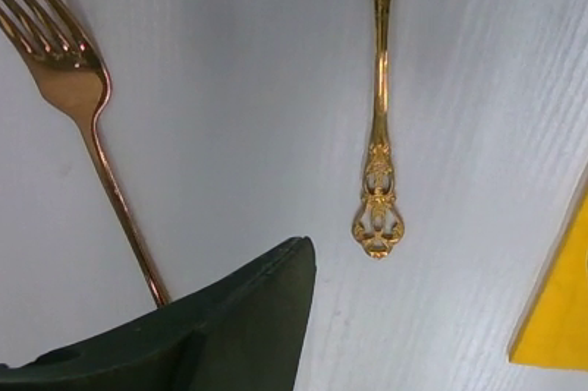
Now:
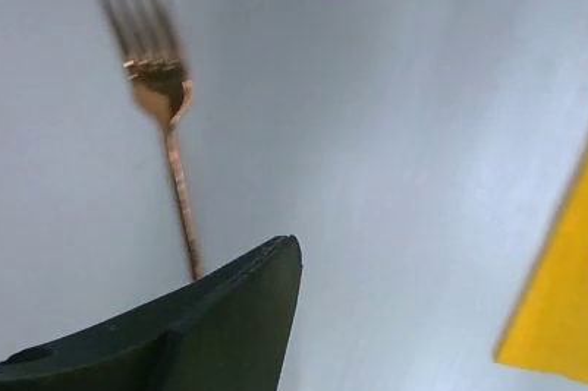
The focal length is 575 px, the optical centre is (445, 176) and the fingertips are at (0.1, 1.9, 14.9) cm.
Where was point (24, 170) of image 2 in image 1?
out of view
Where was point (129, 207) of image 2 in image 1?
[63, 219]
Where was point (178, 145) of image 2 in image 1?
[105, 148]
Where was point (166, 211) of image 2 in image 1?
[107, 222]
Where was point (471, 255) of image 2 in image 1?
[475, 250]
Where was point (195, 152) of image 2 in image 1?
[128, 154]
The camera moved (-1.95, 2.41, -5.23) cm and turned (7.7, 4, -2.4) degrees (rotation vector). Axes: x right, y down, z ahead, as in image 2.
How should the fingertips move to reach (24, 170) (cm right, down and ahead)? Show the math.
Same point in image 1: out of view, so can't triangulate
Estimated depth: about 24.2 cm
Right of the camera: about -18.0 cm
Down from the camera: about -0.3 cm
Offset = (right, down, depth) - fingertips = (-18.0, -0.3, 24.2) - (0.1, 1.9, 14.9) = (-18.1, -2.2, 9.3) cm
Between the fingers? no
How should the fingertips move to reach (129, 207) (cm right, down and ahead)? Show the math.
Same point in image 1: (63, 219)
Lens distortion: small
Without the rotation = (63, 219) rotated by (-7.7, -4, 2.4) degrees = (-9, 284)
Shift in x = -9 - 129 = -138 px
Pixels from centre = -9 - 445 = -454 px
Depth = (focal length * move right - pixels from centre * move ahead) / shift = (575 * (-1.95) - (-454) * (-5.23)) / (-138) = (-1121.25 - 2374.42) / (-138) = -3495.67 / (-138) = 25.3 cm
Right of the camera: about -14.1 cm
Down from the camera: about 1.4 cm
Offset = (right, down, depth) - fingertips = (-14.1, 1.4, 25.3) - (0.1, 1.9, 14.9) = (-14.2, -0.5, 10.4) cm
Between the fingers? no
